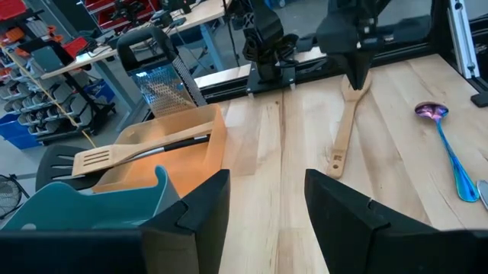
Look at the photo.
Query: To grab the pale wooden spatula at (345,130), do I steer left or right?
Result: right
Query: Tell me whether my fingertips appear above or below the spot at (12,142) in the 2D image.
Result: below
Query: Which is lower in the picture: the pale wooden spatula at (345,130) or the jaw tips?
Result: the jaw tips
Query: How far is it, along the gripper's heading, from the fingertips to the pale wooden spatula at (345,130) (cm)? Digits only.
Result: 32.9
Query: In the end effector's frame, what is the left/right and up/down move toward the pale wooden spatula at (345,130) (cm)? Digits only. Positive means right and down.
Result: 16.8, 8.2
